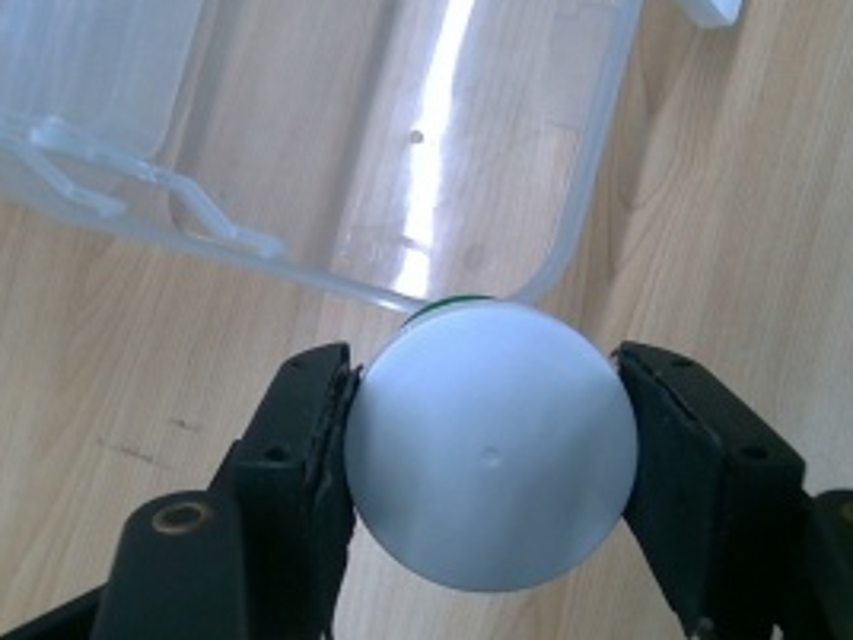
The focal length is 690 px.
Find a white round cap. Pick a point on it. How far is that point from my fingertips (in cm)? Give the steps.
Where the fingertips would meet: pixel (473, 406), depth ≈ 11.4 cm
White round cap: pixel (491, 447), depth ≈ 9.0 cm
Forward = object depth - fingertip depth = 9.0 - 11.4 = -2.4 cm
Right of the fingertips ≈ 0.1 cm
Down from the fingertips ≈ 0.4 cm
Straight-line distance = sqrt(forward^2 + right^2 + down^2) = sqrt((-2.4)^2 + 0.1^2 + 0.4^2) = 2.4 cm
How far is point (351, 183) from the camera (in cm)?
30.5
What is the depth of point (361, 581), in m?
0.303
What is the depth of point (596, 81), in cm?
29.2
